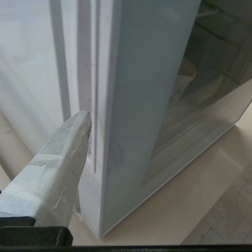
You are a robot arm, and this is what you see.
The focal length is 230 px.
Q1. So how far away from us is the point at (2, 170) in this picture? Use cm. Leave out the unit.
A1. 36.4

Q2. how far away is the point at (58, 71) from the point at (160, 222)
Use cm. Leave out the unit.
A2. 27.8

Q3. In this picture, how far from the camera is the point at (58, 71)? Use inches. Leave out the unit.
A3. 6.1

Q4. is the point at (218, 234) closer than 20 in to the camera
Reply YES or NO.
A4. NO

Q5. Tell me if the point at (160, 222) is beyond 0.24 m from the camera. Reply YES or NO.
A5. YES

